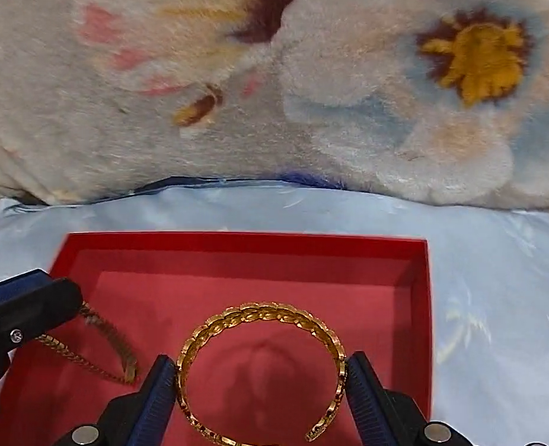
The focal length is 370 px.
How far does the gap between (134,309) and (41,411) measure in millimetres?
104

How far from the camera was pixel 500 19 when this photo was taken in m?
0.14

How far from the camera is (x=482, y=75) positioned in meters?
0.18

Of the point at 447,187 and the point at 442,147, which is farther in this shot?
the point at 447,187

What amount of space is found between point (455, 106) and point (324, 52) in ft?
0.29

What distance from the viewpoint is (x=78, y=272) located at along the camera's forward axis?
0.25 m

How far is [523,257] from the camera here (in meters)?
0.22

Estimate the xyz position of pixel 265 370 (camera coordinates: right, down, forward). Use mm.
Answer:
(-5, 85, 200)

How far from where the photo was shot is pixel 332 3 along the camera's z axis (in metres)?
0.17

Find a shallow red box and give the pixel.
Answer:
(242, 238)

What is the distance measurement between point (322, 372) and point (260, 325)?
49 millimetres

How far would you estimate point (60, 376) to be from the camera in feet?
0.71

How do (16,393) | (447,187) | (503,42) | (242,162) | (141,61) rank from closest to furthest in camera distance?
(503,42) → (16,393) → (141,61) → (447,187) → (242,162)

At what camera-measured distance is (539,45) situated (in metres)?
0.15

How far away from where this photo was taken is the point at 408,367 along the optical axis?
182 millimetres

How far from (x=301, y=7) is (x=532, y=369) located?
0.25m

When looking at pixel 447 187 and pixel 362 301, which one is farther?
pixel 447 187

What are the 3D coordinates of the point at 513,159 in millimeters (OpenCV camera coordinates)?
(171, -51, 221)

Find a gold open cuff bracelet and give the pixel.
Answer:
(259, 313)
